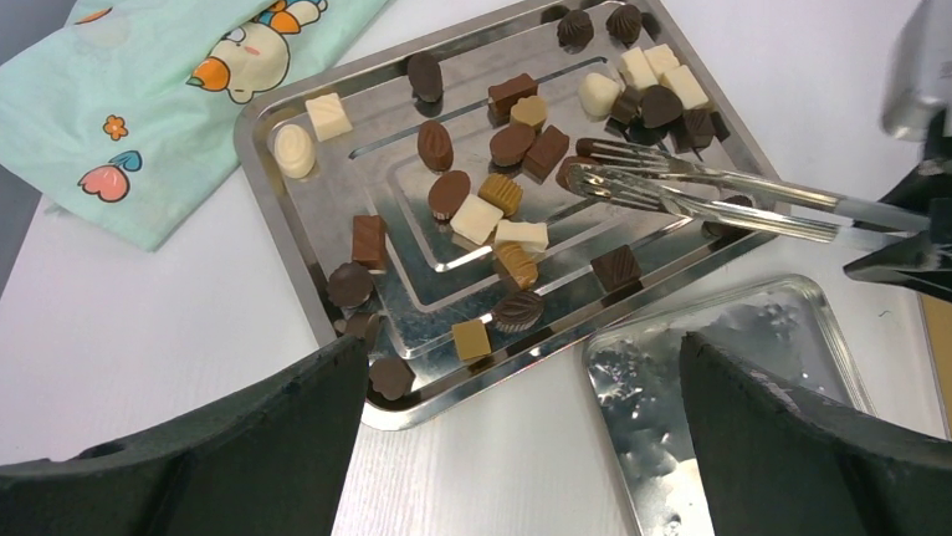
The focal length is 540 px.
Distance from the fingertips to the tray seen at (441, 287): 22.2 cm.
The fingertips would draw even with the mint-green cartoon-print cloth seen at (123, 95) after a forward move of 23.6 cm.
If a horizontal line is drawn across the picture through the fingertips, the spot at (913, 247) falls above it.
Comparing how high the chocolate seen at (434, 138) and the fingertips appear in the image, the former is higher.
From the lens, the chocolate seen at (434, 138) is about 38.0 cm away.
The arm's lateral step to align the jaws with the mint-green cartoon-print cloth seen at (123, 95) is 26.4 cm to the left.
